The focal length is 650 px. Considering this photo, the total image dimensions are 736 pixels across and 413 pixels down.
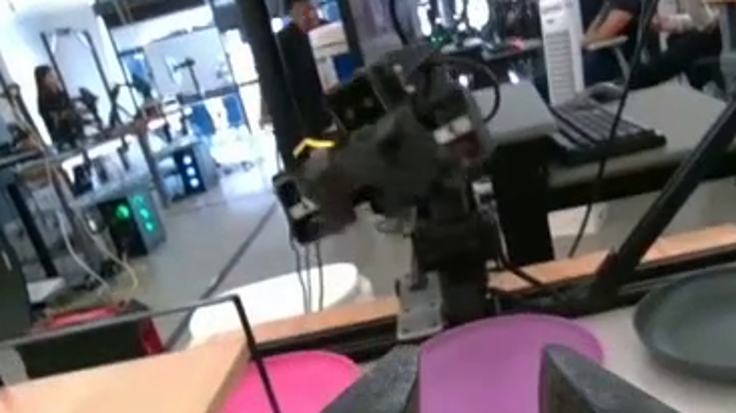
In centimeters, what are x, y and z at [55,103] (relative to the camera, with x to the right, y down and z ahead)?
(-216.3, -70.1, 479.4)

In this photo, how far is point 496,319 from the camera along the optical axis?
2.190ft

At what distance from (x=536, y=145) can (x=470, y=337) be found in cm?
40.4

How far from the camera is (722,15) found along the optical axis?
2977 mm

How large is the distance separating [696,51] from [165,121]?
364.6 centimetres

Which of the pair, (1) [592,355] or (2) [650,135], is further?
(2) [650,135]

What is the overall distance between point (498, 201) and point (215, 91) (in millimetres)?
4409

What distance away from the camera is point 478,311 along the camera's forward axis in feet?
2.280

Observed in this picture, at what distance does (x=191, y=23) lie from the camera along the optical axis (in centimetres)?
513.8

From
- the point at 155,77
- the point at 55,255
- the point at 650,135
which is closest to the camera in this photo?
the point at 650,135

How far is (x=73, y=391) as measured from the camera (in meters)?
0.464

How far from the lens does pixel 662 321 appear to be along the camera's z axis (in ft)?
1.917

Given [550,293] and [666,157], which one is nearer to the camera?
[550,293]

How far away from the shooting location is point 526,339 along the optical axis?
24.64 inches

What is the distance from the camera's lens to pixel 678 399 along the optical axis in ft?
1.627

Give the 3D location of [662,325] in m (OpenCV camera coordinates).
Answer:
(0.278, 0.112, 0.581)

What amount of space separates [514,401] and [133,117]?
15.889 ft

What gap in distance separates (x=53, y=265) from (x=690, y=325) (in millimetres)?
4233

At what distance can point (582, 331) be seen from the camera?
0.590 meters

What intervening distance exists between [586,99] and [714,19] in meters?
2.179

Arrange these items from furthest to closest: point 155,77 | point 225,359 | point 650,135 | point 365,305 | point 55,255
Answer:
point 155,77, point 55,255, point 650,135, point 365,305, point 225,359

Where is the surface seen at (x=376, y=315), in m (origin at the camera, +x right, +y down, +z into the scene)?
(0.011, 0.132, 0.772)

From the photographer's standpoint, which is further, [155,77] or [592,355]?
[155,77]
